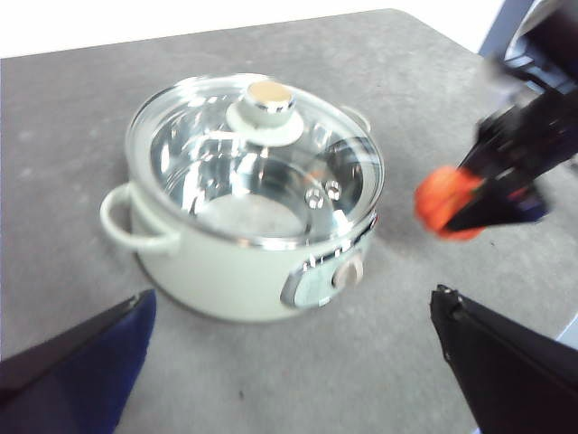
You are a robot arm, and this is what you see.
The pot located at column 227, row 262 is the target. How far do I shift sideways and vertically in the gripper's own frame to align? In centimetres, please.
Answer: 5.4 centimetres to the left; 7.4 centimetres down
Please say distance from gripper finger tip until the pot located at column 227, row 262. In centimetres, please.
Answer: 19.7 centimetres
